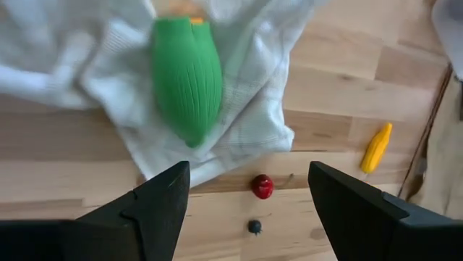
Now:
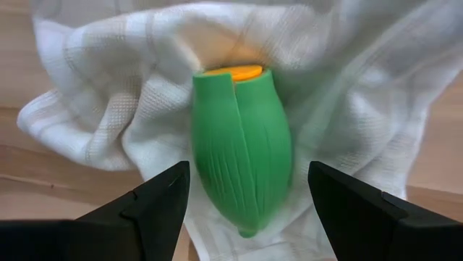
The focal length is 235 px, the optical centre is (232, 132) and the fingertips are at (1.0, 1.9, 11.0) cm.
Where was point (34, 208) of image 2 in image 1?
out of view
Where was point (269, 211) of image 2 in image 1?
[209, 127]
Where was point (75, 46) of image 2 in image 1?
out of view
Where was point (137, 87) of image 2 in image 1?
[98, 28]
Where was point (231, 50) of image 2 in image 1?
[179, 5]
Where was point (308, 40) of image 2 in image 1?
[229, 2]
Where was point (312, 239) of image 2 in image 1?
[236, 145]
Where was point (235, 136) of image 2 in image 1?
[196, 68]
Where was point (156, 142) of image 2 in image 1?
[116, 79]
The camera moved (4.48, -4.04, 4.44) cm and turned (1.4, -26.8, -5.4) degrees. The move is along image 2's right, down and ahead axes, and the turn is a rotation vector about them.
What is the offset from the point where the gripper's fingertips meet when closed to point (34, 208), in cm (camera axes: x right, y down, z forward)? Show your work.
Same point in image 1: out of view, so can't triangulate
Depth by eye ≈ 19.2 cm
Right of the camera ≈ -16.4 cm
Down from the camera ≈ 6.3 cm
From the fingertips = (right, down, depth) - fingertips = (-16.4, 6.3, 19.2) - (1.0, 1.9, 11.0) = (-17.4, 4.4, 8.2) cm
Between the fingers? no
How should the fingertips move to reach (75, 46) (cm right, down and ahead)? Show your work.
Same point in image 1: out of view, so can't triangulate
Depth by eye ≈ 10.2 cm
Right of the camera = (x - centre x) · depth / focal length = (75 - 232) · 10.2 / 235 = -6.8 cm
Down from the camera = (y - centre y) · depth / focal length = (46 - 132) · 10.2 / 235 = -3.7 cm
From the fingertips = (right, down, depth) - fingertips = (-6.8, -3.7, 10.2) - (1.0, 1.9, 11.0) = (-7.8, -5.6, -0.8) cm
Between the fingers? no
